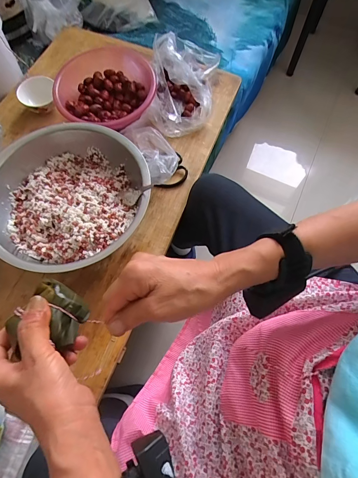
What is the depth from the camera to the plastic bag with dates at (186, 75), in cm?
68.9
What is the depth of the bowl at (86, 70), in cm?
68.8
